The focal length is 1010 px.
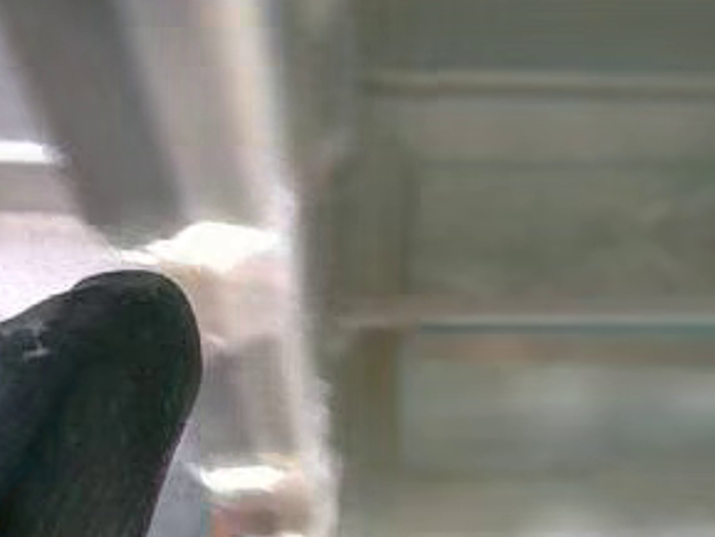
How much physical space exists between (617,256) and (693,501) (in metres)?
0.17

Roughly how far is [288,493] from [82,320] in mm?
232

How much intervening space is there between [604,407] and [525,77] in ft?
0.55

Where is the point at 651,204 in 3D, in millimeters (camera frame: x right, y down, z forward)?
(147, -32, 491)

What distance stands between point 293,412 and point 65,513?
196 mm

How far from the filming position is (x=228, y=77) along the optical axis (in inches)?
6.75

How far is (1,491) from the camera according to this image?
6.5cm

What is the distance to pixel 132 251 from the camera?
183 mm

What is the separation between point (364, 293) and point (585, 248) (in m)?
0.13

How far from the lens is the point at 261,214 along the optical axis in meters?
0.20

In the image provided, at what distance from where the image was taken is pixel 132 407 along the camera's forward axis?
85mm

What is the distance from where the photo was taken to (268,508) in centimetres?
31.2

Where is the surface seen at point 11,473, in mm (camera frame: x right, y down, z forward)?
(-22, 13, 66)

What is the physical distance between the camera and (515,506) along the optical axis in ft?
1.84

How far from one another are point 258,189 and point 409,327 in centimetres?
19.9

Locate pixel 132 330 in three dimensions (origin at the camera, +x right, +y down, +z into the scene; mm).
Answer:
(-19, 5, 87)

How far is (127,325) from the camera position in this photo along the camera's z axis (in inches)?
3.42

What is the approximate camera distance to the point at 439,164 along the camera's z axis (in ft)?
1.59
